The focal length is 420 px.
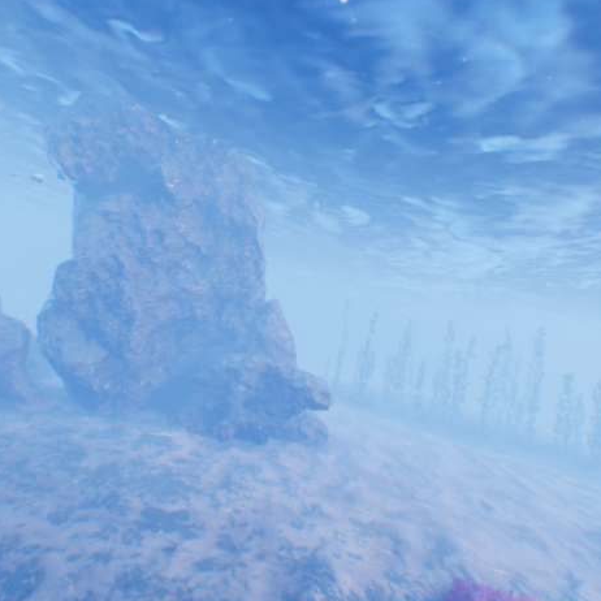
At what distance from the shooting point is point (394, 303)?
73688 millimetres

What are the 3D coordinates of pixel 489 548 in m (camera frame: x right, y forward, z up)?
(5.19, 11.70, -6.74)

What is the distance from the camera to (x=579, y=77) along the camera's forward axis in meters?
10.6

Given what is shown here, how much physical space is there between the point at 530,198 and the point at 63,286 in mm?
19965

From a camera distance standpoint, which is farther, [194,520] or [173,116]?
[173,116]

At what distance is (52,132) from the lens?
17.3 meters

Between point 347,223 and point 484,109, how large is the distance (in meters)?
16.6

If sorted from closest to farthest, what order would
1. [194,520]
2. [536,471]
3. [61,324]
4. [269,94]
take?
[194,520] < [269,94] < [61,324] < [536,471]

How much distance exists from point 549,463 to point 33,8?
1314 inches

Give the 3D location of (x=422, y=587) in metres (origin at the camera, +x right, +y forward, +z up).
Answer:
(2.55, 9.02, -5.97)

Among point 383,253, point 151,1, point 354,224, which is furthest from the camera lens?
point 383,253

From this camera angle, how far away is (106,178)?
18.4 meters

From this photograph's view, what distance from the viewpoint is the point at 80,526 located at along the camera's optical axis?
8.61 m

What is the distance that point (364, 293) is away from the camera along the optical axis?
6831 centimetres

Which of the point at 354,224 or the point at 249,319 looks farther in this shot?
the point at 354,224

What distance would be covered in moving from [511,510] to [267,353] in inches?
467

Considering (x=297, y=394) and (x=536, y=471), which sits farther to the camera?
(x=536, y=471)

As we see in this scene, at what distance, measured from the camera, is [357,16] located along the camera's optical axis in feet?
33.5

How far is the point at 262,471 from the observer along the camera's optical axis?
13.7m

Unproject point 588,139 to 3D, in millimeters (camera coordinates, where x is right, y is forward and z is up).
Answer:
(9413, 13171, 5270)

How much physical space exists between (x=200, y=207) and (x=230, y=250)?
2.43 metres

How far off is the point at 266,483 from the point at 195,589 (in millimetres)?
5385

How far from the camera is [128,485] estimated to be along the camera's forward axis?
10.7m
